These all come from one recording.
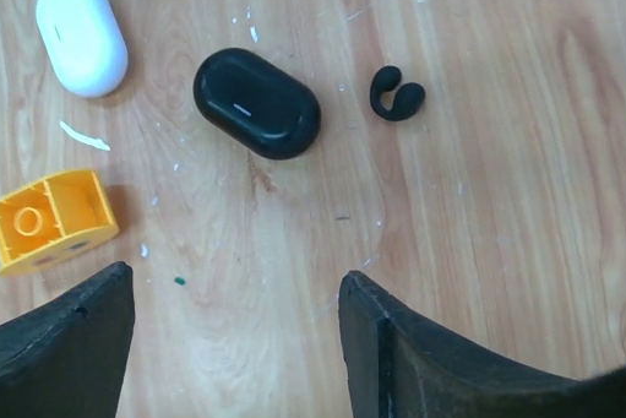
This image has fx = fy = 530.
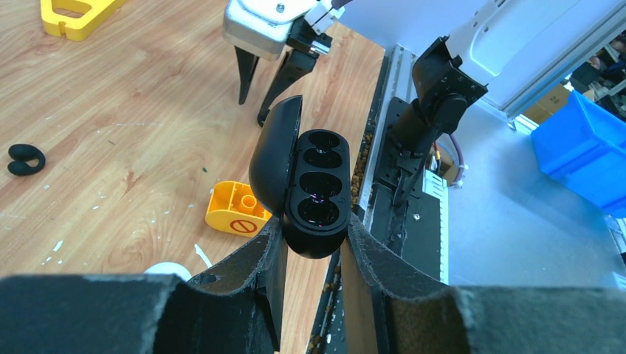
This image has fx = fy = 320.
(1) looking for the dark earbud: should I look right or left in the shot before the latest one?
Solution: Right
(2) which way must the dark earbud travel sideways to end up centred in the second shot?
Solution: Right
